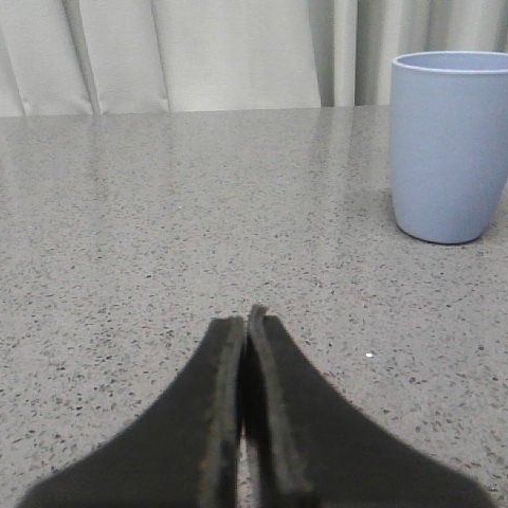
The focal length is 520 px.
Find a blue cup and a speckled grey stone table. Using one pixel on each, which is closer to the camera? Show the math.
Blue cup: pixel (460, 146), depth ≈ 28.2 cm
Speckled grey stone table: pixel (116, 243), depth ≈ 33.4 cm
Compare the depths: 28.2 < 33.4
Answer: blue cup
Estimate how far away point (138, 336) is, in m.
0.246
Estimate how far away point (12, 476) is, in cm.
17.8
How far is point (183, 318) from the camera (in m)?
0.258
